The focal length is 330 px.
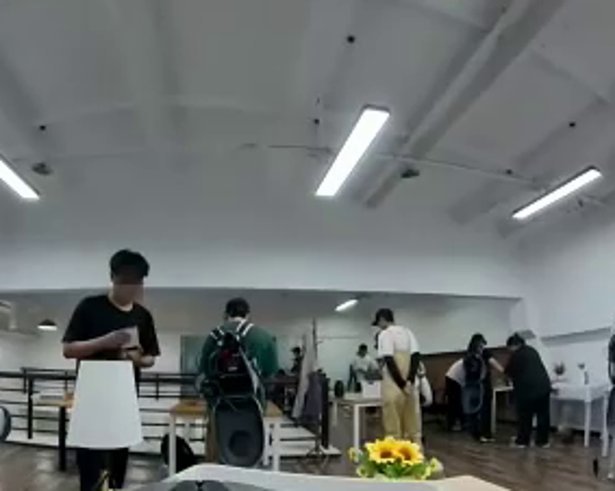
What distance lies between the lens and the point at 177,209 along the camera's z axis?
3920 mm

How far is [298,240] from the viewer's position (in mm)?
4230

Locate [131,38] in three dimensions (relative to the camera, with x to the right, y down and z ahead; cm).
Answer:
(-124.5, -171.6, 220.5)

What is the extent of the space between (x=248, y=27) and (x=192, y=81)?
28.35 inches

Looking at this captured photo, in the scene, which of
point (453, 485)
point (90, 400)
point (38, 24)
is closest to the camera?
point (90, 400)

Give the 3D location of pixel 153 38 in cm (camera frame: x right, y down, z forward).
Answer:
(-108.4, -170.2, 226.5)

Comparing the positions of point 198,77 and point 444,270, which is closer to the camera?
point 198,77

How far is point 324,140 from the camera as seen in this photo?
3.735m

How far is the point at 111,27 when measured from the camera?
6.771 ft

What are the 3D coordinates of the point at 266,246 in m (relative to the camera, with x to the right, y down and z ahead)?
(-0.498, 0.006, 4.076)

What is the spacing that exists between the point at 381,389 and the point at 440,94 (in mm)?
3001

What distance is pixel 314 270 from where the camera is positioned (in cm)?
413.2

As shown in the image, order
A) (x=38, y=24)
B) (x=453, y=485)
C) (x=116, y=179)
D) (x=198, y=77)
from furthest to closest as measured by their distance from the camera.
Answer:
(x=116, y=179), (x=198, y=77), (x=38, y=24), (x=453, y=485)

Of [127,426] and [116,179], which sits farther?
[116,179]

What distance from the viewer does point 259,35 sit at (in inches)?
97.60

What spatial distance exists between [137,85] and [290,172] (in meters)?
2.060

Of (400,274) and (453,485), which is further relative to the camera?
(400,274)

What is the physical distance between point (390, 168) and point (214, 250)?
2.274 metres

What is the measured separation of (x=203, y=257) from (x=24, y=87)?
262.3 cm

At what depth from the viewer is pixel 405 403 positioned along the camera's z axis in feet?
10.819

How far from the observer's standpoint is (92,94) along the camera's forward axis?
2.565 m

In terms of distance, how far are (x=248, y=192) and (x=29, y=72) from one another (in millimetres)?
2808

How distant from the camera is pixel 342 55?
2747 millimetres
